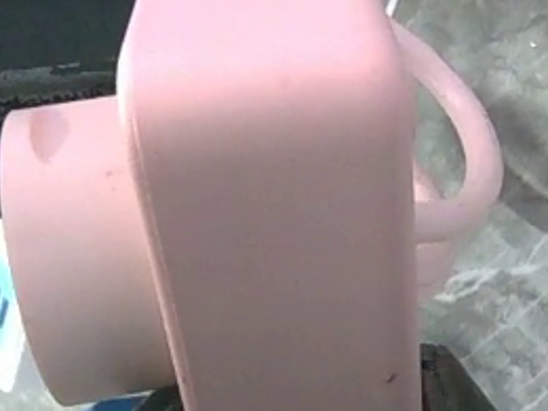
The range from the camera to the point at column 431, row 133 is twenty-four centimetres.
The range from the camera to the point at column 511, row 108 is twenty-two centimetres.
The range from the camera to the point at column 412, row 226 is ten centimetres.
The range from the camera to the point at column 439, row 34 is twenty-four centimetres.
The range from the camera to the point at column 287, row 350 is ten centimetres.
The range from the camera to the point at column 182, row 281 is ten centimetres.
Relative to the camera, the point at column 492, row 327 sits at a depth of twenty-two centimetres.
